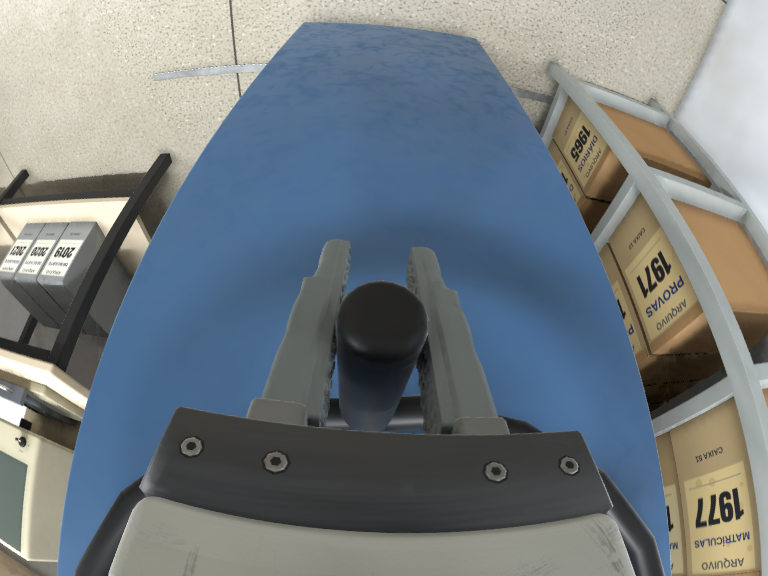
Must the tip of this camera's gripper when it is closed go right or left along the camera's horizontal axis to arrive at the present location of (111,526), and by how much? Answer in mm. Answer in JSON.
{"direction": "left", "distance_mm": 122}

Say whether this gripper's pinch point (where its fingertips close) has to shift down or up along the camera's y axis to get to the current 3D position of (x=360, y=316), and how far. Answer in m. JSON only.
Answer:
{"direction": "down", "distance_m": 0.020}

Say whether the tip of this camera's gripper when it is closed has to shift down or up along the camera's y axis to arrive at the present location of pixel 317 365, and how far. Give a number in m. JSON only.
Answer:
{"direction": "down", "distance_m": 0.032}

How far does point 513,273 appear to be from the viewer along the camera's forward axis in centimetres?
29.0

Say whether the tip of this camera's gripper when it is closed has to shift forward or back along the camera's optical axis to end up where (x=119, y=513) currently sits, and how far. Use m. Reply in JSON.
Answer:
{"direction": "back", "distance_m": 0.053}

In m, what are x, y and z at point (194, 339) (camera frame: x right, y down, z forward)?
(-0.130, 0.035, 0.229)

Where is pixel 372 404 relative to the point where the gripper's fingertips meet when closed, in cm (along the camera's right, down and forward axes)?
(-0.2, 5.3, -4.5)

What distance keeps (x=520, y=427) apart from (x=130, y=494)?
189mm

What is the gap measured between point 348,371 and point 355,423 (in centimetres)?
5.3

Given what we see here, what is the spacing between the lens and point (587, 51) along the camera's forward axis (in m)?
0.735

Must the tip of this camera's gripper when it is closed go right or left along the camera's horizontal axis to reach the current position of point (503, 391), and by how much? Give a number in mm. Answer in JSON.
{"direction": "right", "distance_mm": 82}

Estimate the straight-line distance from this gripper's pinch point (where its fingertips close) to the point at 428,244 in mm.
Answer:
139

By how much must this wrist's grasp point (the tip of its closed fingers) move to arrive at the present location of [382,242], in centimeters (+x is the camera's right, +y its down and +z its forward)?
(0.1, -2.4, 12.8)

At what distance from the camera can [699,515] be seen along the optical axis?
29.7 cm

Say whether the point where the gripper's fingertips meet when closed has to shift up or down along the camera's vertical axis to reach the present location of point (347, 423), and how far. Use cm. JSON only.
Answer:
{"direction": "down", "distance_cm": 7.4}

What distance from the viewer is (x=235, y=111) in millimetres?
411

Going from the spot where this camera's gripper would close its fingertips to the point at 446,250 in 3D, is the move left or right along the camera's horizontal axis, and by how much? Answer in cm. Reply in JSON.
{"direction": "right", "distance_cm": 5.3}

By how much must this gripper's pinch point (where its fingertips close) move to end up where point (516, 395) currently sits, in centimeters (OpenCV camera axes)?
(9.1, 8.5, 6.0)

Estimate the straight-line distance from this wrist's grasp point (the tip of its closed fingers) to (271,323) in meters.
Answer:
0.112

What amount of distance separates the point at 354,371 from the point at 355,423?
0.057 metres
